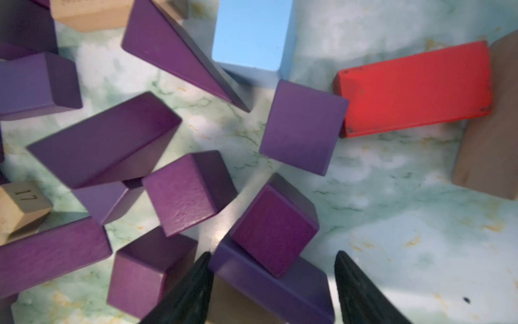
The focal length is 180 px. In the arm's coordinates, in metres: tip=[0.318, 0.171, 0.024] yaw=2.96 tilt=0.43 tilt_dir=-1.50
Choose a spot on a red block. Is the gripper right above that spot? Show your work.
Red block: at (415, 90)
Spot straight below the gripper: (270, 261)
Gap right in the image: about 0.067 m
Gap up in the image: about 0.080 m
Image right, in the arm's axes = (cos(yaw), sin(yaw)) = (cos(2.96), sin(2.96)) = (-0.984, 0.181)
Image up, in the arm's axes = (-sin(yaw), cos(yaw)) = (-0.181, -0.984)
Move = gap right * image right + gap up * image up = 0.067 * (-0.984, 0.181) + 0.080 * (-0.181, -0.984) = (-0.080, -0.067) m
New position = tip + move = (0.318, 0.171) + (-0.080, -0.067) = (0.238, 0.104) m
Length of the move = sqrt((-0.080)^2 + (-0.067)^2) = 0.104 m
Lined up (within 0.02 m)? 0.104 >= 0.02, so no
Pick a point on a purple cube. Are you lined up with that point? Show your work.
Purple cube: at (274, 229)
Spot straight below the gripper: (270, 261)
Gap right in the image: about 0.003 m
Gap up in the image: about 0.021 m
Image right, in the arm's axes = (cos(yaw), sin(yaw)) = (cos(2.96), sin(2.96)) = (-0.984, 0.181)
Image up, in the arm's axes = (-sin(yaw), cos(yaw)) = (-0.181, -0.984)
Move = gap right * image right + gap up * image up = 0.003 * (-0.984, 0.181) + 0.021 * (-0.181, -0.984) = (-0.007, -0.020) m
New position = tip + move = (0.318, 0.171) + (-0.007, -0.020) = (0.311, 0.151) m
Length of the move = sqrt((-0.007)^2 + (-0.020)^2) = 0.021 m
Lined up (within 0.02 m)? 0.021 >= 0.02, so no
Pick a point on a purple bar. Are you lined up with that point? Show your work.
Purple bar: at (280, 289)
Spot straight below the gripper: (270, 261)
Gap right in the image: about 0.006 m
Gap up in the image: about -0.004 m
Image right, in the arm's axes = (cos(yaw), sin(yaw)) = (cos(2.96), sin(2.96)) = (-0.984, 0.181)
Image up, in the arm's axes = (-sin(yaw), cos(yaw)) = (-0.181, -0.984)
Move = gap right * image right + gap up * image up = 0.006 * (-0.984, 0.181) + (-0.004) * (-0.181, -0.984) = (-0.005, 0.005) m
New position = tip + move = (0.318, 0.171) + (-0.005, 0.005) = (0.313, 0.176) m
Length of the move = sqrt((-0.005)^2 + 0.005^2) = 0.007 m
Lined up (within 0.02 m)? 0.007 < 0.02, so yes
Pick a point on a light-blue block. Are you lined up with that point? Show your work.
Light-blue block: at (252, 34)
Spot straight below the gripper: (270, 261)
Gap right in the image: about -0.006 m
Gap up in the image: about 0.100 m
Image right, in the arm's axes = (cos(yaw), sin(yaw)) = (cos(2.96), sin(2.96)) = (-0.984, 0.181)
Image up, in the arm's axes = (-sin(yaw), cos(yaw)) = (-0.181, -0.984)
Move = gap right * image right + gap up * image up = -0.006 * (-0.984, 0.181) + 0.100 * (-0.181, -0.984) = (-0.012, -0.099) m
New position = tip + move = (0.318, 0.171) + (-0.012, -0.099) = (0.306, 0.072) m
Length of the move = sqrt((-0.012)^2 + (-0.099)^2) = 0.100 m
Lined up (within 0.02 m)? 0.100 >= 0.02, so no
